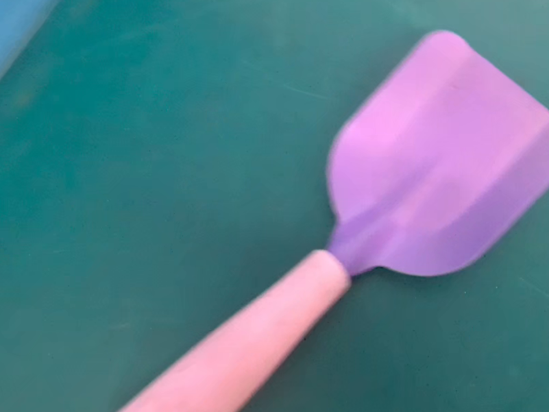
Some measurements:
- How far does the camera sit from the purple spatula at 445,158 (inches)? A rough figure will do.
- 7 inches
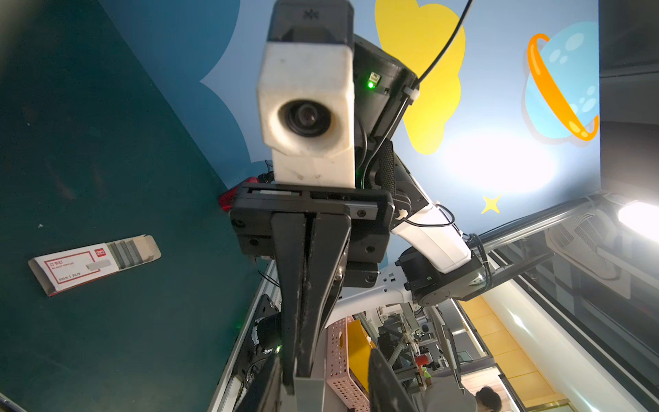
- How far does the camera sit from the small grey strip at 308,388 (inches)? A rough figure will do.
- 4 inches
